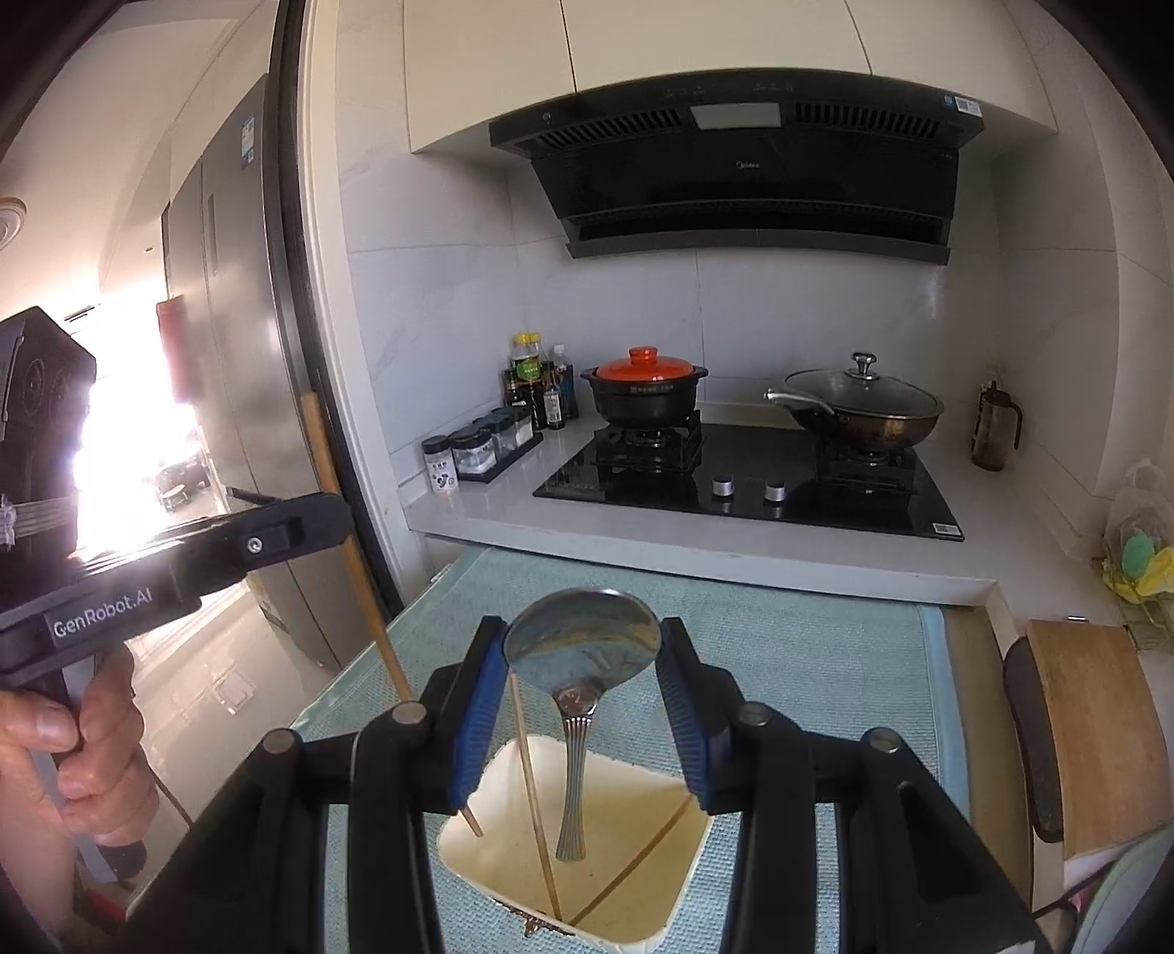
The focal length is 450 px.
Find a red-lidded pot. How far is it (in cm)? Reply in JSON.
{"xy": [646, 386], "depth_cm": 78.1}
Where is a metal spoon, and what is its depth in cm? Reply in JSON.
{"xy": [582, 646], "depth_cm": 11.1}
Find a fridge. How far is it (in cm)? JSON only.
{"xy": [235, 366], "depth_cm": 84.1}
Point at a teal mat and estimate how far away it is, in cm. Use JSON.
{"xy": [807, 646], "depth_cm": 48.7}
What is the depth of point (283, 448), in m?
0.865
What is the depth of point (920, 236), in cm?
60.0
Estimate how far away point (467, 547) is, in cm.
83.5
